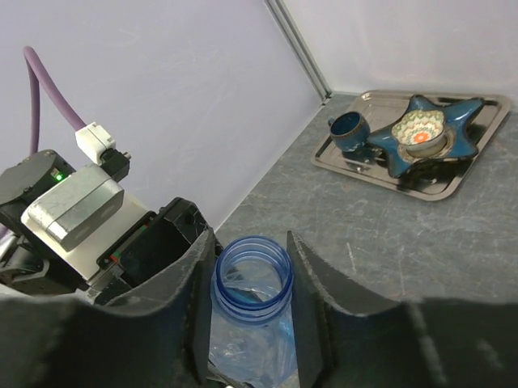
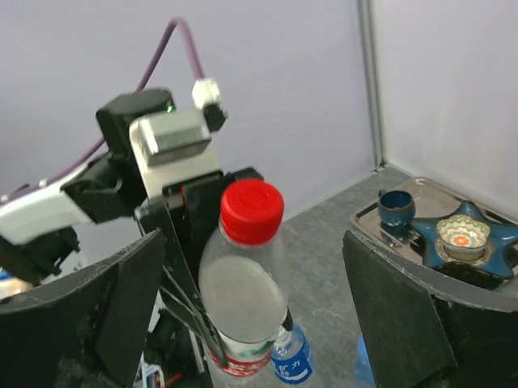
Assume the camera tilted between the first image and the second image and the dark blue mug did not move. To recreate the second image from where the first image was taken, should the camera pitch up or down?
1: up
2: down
1
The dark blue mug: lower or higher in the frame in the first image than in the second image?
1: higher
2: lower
1
